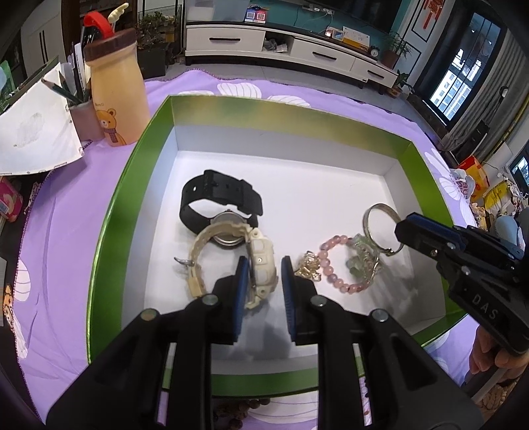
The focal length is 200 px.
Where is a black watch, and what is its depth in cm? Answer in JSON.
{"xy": [217, 187], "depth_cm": 11.4}
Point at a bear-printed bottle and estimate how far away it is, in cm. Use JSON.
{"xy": [118, 87], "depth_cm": 14.4}
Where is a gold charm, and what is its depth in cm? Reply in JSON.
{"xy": [309, 263], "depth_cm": 15.8}
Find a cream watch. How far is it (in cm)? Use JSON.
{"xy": [263, 274], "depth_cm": 11.9}
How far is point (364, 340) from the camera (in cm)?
6.3
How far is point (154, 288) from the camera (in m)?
0.134
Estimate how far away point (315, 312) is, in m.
0.073
